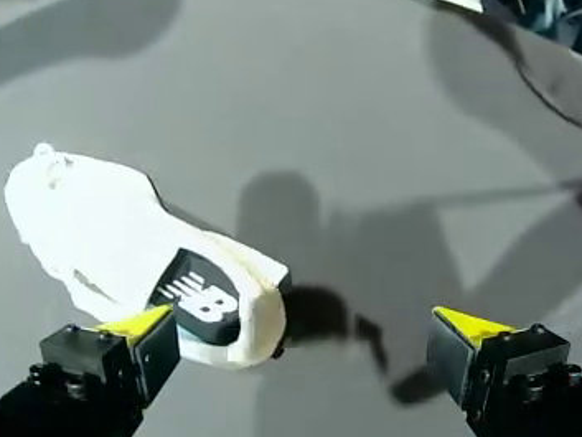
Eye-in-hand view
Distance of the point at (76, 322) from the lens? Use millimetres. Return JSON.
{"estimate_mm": 292}
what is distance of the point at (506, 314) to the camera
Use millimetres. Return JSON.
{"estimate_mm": 303}
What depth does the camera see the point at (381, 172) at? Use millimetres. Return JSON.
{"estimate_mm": 313}
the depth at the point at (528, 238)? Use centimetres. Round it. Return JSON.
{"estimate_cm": 31}
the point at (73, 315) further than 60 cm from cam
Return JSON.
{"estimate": false}
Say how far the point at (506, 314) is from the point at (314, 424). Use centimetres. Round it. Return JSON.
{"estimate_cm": 22}
